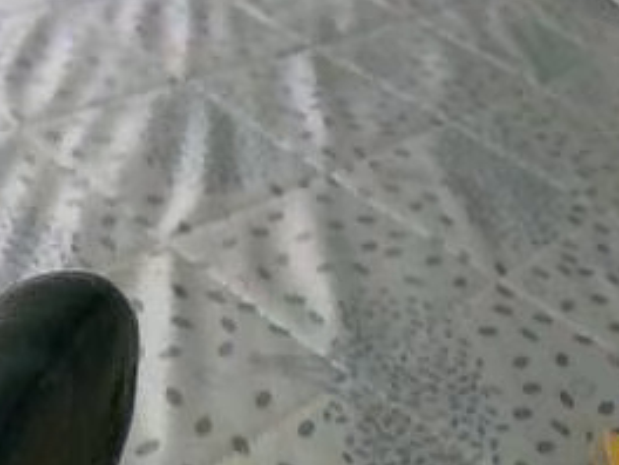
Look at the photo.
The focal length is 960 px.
1. Give me the depth of the surface at (31,320). Answer in cm. No need to be exact.
The surface at (31,320) sits about 9 cm away.
2. Give me the range from the camera to the surface at (71,416). Answer in cm. No need to be exact.
8 cm, roughly.
3. For my depth test, please say which of the surface at (538,130) and the surface at (434,299) is the farther object.
The surface at (538,130) is the farther one.
4. please estimate depth for the surface at (137,151)
Answer in cm. No need to be exact.
45 cm.
5. Along the viewing direction, how far away is the surface at (160,29), in cm? No need to be exact.
Roughly 55 cm from the viewpoint.
